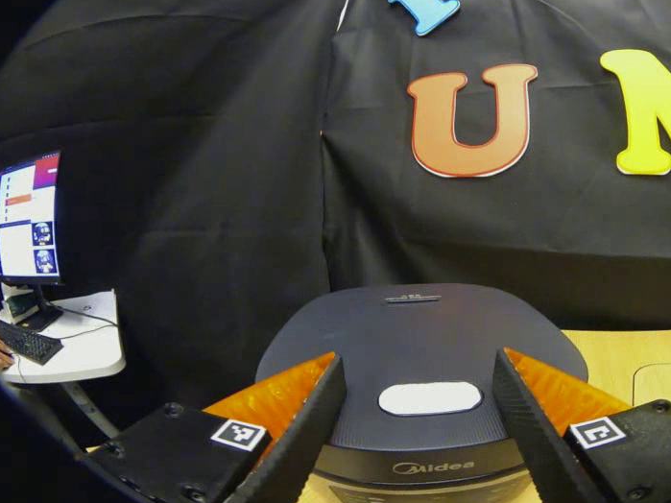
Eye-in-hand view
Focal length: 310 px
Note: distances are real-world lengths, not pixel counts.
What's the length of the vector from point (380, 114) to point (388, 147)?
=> About 11.4 cm.
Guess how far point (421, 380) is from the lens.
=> 14.6 cm from the camera.
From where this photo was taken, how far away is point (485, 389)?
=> Roughly 12.7 cm from the viewpoint.
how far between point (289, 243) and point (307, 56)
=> About 64.3 cm, straight-line.
